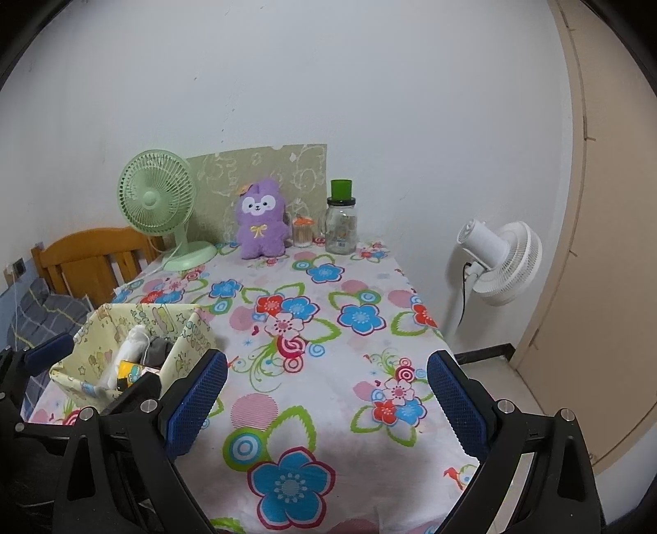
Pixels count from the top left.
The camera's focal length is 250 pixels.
<question>Which is nearer to us in this shot, the surface at (259, 444) or the surface at (507, 158)?
(a) the surface at (259, 444) (b) the surface at (507, 158)</question>
<answer>(a) the surface at (259, 444)</answer>
<question>Which is nearer to us in this shot, the surface at (249, 308) or the surface at (379, 217)?
(a) the surface at (249, 308) (b) the surface at (379, 217)</question>
<answer>(a) the surface at (249, 308)</answer>
<question>Could you work out the distance between the surface at (501, 149) and the surface at (259, 444)?
(a) 101.4 centimetres (b) 198.8 centimetres</question>
<answer>(a) 101.4 centimetres</answer>
<question>Range to the surface at (501, 149)?
(a) 42.0 centimetres (b) 63.0 centimetres</question>
<answer>(b) 63.0 centimetres</answer>
<question>distance the surface at (375, 171) and the surface at (249, 308)
(a) 33.8 centimetres (b) 122.5 centimetres (c) 51.9 centimetres (d) 79.8 centimetres</question>
<answer>(c) 51.9 centimetres</answer>
<question>From the camera, how far is the surface at (243, 186)?
(a) 21.3 centimetres (b) 37.8 centimetres (c) 67.1 centimetres (d) 118.9 centimetres</question>
<answer>(c) 67.1 centimetres</answer>
<question>Say the depth of the surface at (375, 171).
(a) 121.8 centimetres (b) 67.9 centimetres</question>
<answer>(b) 67.9 centimetres</answer>
